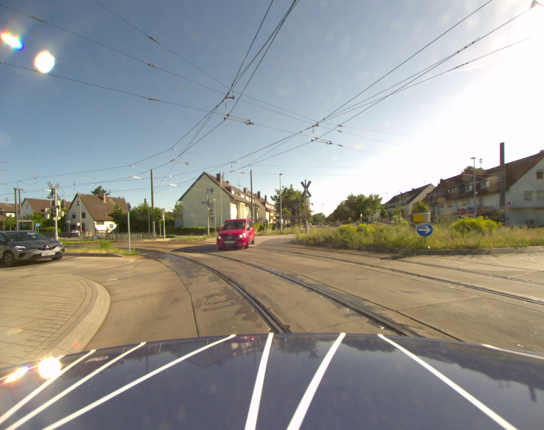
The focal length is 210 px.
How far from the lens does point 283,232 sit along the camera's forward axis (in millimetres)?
30460

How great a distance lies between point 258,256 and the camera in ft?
33.2

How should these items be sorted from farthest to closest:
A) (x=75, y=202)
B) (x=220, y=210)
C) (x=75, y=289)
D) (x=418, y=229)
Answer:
(x=75, y=202), (x=220, y=210), (x=418, y=229), (x=75, y=289)

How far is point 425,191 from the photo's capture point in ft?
199

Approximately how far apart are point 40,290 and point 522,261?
14149 millimetres

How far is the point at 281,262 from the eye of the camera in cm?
861

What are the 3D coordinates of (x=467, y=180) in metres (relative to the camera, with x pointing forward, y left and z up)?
(42.16, -38.26, 6.72)

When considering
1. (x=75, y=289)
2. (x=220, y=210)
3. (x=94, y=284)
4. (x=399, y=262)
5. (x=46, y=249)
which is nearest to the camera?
(x=75, y=289)

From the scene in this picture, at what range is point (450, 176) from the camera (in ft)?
169

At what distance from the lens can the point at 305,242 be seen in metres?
14.1

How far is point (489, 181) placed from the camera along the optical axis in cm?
3445

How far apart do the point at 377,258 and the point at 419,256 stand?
67.7 inches

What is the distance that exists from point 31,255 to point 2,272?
3.37 feet

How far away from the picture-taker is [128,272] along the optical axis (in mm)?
7926

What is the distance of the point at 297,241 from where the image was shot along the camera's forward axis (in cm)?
1496

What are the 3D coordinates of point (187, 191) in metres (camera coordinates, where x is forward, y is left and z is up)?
(42.10, 16.71, 4.52)

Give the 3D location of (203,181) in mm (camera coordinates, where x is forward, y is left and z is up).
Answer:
(41743, 13400, 6347)

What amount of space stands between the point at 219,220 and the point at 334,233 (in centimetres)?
3134

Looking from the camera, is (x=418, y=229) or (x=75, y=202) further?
(x=75, y=202)

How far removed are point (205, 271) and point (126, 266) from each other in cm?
435

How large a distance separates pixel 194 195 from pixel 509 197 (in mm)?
49927

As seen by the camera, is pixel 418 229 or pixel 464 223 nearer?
pixel 418 229

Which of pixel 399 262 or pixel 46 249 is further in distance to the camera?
pixel 46 249
